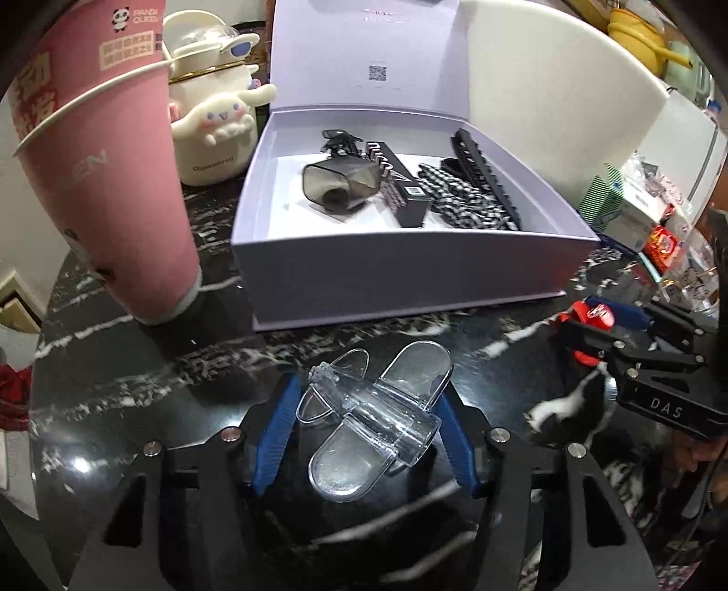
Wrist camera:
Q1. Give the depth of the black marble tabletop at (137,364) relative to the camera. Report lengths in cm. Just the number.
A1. 12.0

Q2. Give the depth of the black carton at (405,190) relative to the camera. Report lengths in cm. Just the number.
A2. 18.7

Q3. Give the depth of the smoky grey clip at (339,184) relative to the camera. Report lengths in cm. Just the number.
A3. 17.9

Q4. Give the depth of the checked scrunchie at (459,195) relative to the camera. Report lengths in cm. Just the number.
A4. 19.7

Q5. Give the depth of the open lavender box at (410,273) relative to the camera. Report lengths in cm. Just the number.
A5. 13.1

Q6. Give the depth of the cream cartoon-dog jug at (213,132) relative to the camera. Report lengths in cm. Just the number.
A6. 16.9

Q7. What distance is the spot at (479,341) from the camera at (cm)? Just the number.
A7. 15.1

